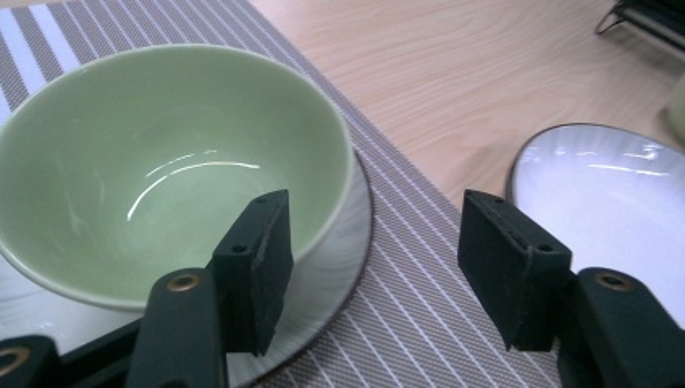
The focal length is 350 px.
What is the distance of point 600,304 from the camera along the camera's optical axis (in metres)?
0.058

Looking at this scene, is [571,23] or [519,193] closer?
[519,193]

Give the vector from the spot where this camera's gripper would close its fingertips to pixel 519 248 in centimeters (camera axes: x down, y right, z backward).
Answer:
(0.4, 2.7, 4.2)

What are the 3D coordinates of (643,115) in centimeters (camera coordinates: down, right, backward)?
(-7.6, 29.1, -33.6)

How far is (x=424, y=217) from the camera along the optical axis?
22.0 centimetres

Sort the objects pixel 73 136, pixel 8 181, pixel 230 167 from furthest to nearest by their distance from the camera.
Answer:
pixel 230 167 → pixel 73 136 → pixel 8 181

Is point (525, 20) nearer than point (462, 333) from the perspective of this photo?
No

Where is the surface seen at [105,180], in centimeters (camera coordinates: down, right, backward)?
(-0.6, -10.8, -15.8)

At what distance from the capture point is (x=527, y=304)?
6.9 centimetres

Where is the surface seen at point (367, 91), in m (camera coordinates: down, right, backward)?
(-0.083, 0.020, -0.283)

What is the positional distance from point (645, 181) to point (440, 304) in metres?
0.181

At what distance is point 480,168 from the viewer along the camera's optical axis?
25.4 centimetres

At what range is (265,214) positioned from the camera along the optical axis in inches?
3.32

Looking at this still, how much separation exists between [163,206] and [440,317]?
0.154m

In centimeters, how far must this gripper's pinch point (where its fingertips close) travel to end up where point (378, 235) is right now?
9.5

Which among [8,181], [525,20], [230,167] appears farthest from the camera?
[525,20]

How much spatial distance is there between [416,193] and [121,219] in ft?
0.544

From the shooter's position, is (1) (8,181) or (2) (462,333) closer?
(1) (8,181)

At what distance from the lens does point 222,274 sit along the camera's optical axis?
70 millimetres

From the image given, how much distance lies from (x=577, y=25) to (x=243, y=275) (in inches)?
20.72

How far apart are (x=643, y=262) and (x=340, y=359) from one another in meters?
0.197

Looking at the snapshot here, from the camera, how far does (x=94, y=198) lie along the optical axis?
147mm

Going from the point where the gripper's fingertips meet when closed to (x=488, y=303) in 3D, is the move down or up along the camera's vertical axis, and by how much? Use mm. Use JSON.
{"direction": "down", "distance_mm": 19}

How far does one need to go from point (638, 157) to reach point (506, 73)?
139 millimetres

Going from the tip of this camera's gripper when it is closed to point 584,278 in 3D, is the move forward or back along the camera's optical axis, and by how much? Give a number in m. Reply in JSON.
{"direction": "back", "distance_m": 0.050}

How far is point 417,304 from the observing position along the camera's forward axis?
0.611 feet

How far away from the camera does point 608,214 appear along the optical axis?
23.1cm
